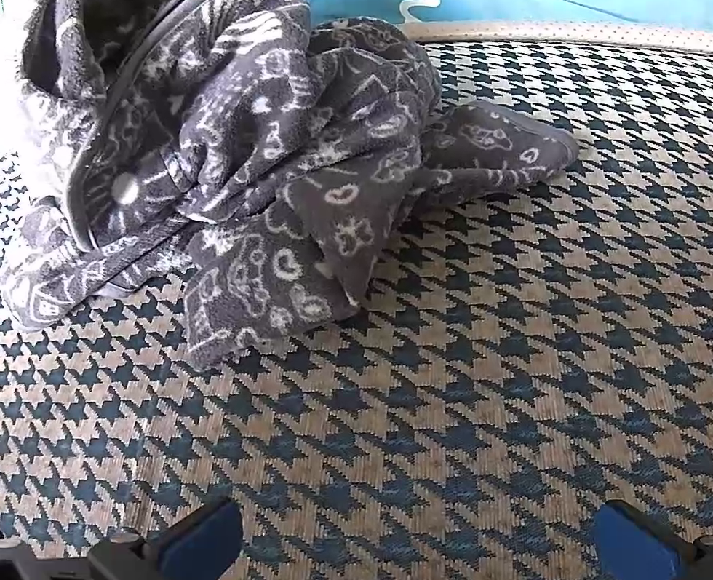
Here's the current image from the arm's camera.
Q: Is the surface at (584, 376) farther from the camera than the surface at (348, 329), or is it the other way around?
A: The surface at (348, 329).
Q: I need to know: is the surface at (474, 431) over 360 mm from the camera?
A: No.
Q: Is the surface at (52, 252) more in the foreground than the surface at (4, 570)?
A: No.
